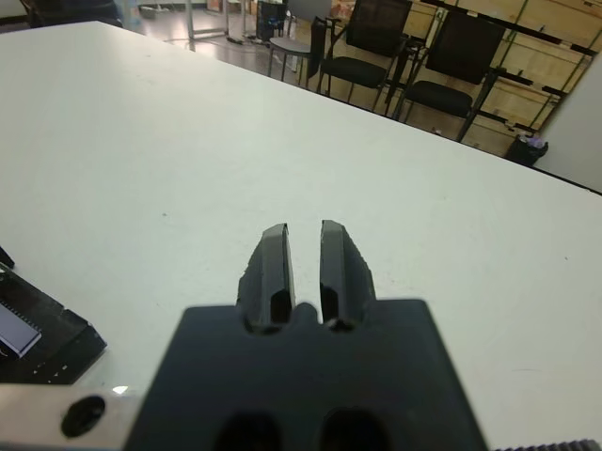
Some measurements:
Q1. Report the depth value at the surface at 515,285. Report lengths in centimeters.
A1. 26.2 cm from the camera.

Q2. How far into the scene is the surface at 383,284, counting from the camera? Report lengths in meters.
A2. It's roughly 0.236 m from the lens.

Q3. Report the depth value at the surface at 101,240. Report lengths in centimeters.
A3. It's 21.7 cm away.

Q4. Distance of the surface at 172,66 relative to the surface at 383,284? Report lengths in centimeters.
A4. ~56.3 cm

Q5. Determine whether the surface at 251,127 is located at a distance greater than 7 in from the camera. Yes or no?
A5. Yes.

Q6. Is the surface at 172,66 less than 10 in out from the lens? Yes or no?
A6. No.

